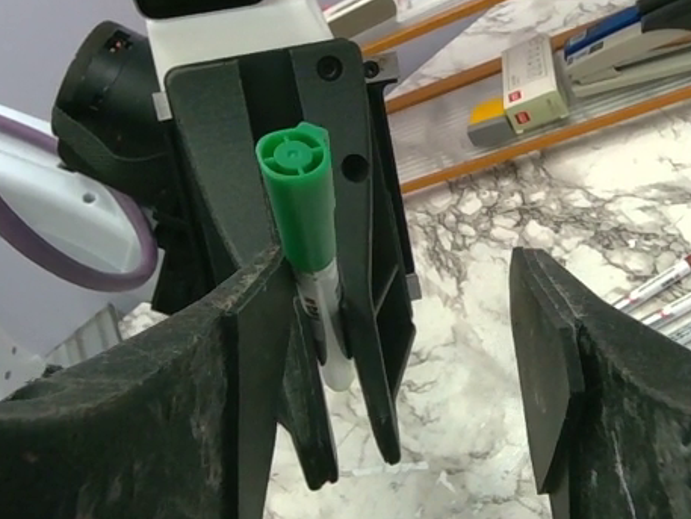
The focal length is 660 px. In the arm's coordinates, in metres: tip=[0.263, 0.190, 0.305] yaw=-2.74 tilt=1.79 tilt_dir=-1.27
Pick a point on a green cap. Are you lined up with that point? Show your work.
Green cap: pixel (295, 159)
Where the gripper would land if lowered straight down: below the image
Gap right in the image ≈ 0.001 m
Gap up in the image ≈ -0.018 m (measured in the arm's xy plane; from this camera angle, the point appears above the landing spot)
Image right, in the arm's axes = (cos(yaw), sin(yaw)) = (cos(-2.74), sin(-2.74)) = (-0.920, -0.391)
Image up, in the arm's axes = (-sin(yaw), cos(yaw)) = (0.391, -0.920)
Move = gap right × image right + gap up × image up = 0.001 × (-0.920, -0.391) + (-0.018) × (0.391, -0.920) = (-0.008, 0.016) m
Goal = tip + move = (0.263, 0.190) + (-0.008, 0.016) = (0.255, 0.206) m
Distance to move = √((-0.008)² + 0.016²) = 0.018 m
Lined up (within 0.02 m)? 0.018 < 0.02, so yes
